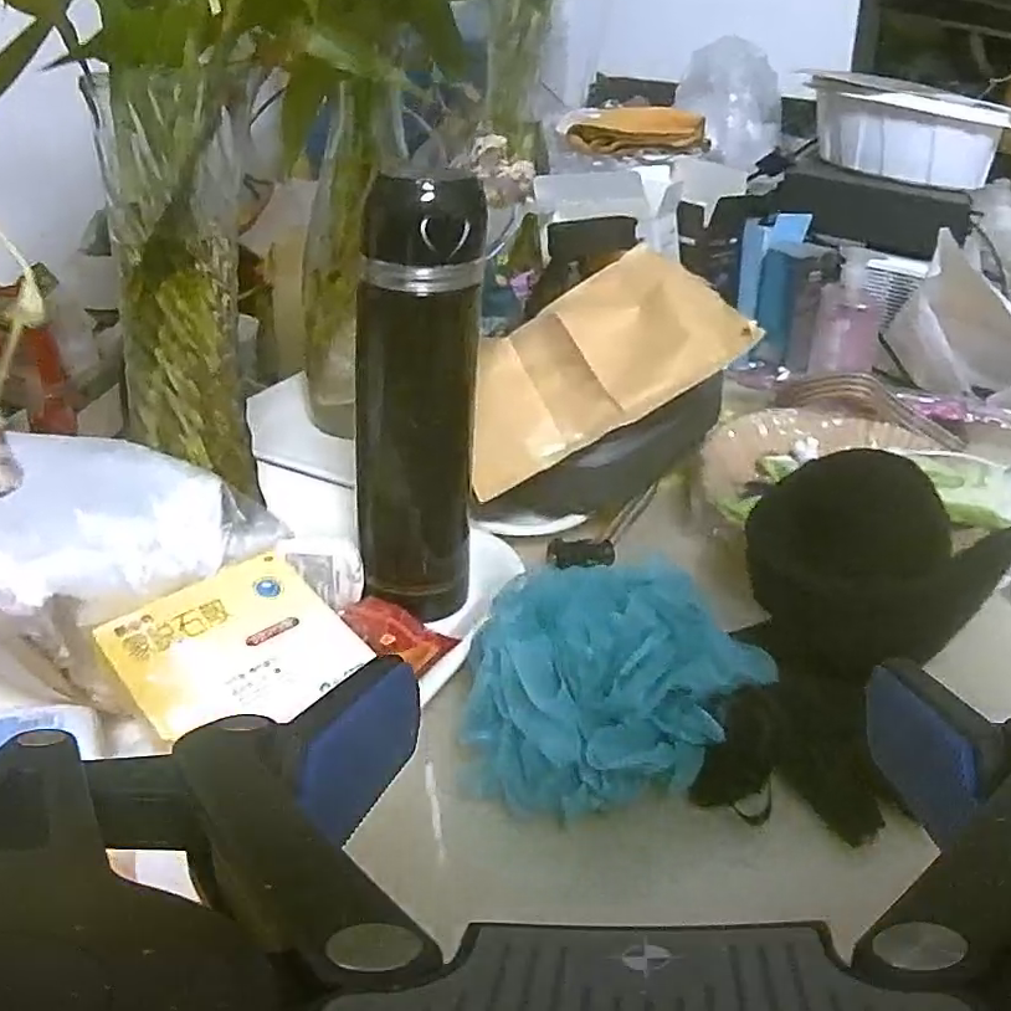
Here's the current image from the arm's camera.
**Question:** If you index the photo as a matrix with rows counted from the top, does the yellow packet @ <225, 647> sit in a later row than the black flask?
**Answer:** yes

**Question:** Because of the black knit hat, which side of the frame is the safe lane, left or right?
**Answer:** left

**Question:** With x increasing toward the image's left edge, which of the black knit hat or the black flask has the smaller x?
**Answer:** the black knit hat

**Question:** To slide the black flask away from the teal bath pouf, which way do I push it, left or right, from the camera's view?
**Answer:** left

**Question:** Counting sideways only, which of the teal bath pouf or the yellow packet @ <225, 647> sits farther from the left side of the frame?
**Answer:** the teal bath pouf

